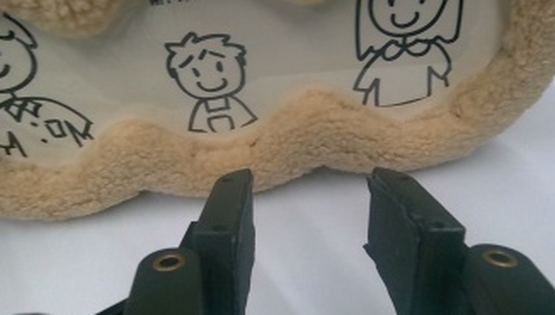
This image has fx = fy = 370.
Query: Which of the spot at (354, 22) or the spot at (150, 215) is the shorter distance from the camera?
Result: the spot at (354, 22)
Query: Work out how far the spot at (150, 215) is from the spot at (293, 152). A rough figure will do.
Result: approximately 8 centimeters
Query: How far from the camera would you say the spot at (293, 152) is? A rough figure will do.
Result: approximately 17 centimeters
Query: Work out how far the spot at (492, 118) is from the camera's viewpoint. A rough figure will do.
Result: approximately 16 centimeters
